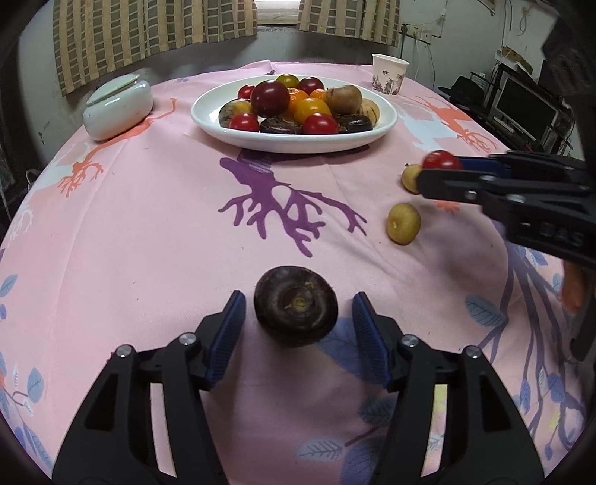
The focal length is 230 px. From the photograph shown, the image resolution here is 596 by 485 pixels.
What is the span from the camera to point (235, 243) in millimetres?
146

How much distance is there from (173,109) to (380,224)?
35.8cm

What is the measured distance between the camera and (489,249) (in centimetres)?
15.3

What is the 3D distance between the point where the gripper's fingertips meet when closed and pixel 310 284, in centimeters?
2.6

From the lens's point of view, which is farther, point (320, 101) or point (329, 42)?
point (329, 42)

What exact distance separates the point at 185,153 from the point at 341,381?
0.236 metres

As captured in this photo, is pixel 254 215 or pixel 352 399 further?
pixel 254 215

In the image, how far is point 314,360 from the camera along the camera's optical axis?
0.343 ft

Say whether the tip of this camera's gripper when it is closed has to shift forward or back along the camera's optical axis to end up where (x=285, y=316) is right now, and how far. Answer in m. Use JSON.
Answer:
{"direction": "back", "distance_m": 0.031}

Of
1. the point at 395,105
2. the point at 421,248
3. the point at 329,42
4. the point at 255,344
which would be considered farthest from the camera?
the point at 329,42

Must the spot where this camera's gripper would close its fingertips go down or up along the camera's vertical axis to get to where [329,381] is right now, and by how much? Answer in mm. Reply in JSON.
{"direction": "down", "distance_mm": 38}

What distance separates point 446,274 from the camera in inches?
5.37

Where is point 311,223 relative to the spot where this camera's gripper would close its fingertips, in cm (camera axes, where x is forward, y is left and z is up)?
(2.3, -0.9, 4.4)

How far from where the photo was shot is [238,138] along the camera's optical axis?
0.176 m

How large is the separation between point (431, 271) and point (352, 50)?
1.121 m

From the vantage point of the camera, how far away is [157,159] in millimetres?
203

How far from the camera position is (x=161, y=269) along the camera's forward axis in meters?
0.130

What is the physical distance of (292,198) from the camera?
0.159 meters

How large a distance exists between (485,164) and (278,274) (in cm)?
14.7

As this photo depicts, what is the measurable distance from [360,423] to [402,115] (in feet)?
1.257

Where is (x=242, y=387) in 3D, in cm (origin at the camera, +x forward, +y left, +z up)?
(9.3, 2.8, -7.5)

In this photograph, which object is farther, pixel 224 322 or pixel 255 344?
pixel 255 344

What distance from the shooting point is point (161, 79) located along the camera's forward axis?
2.227ft

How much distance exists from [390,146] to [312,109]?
0.105 m

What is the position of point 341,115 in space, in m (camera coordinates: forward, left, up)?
(0.208, -0.045, 0.123)

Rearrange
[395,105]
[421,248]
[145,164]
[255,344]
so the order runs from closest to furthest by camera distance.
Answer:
[255,344]
[421,248]
[145,164]
[395,105]

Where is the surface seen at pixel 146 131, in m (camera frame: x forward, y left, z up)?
(0.246, 0.214, 0.148)
